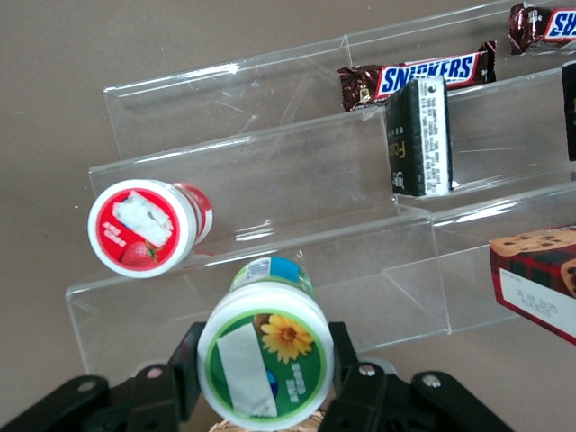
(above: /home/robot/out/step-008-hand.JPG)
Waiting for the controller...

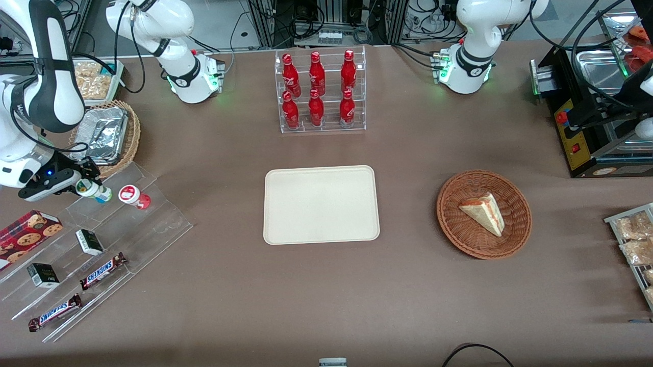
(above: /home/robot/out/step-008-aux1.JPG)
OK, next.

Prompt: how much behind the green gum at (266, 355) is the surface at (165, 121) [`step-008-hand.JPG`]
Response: About 0.221m

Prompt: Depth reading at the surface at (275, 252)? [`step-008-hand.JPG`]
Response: About 0.216m

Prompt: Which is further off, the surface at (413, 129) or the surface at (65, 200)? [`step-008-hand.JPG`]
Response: The surface at (65, 200)

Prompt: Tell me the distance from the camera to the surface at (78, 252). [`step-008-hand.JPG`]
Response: About 0.357m

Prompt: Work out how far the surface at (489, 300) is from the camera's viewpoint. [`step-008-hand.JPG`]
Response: About 0.223m

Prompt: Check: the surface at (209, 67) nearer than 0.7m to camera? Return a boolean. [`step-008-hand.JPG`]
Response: True

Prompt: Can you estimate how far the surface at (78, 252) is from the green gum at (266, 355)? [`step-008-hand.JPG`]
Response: About 0.311m

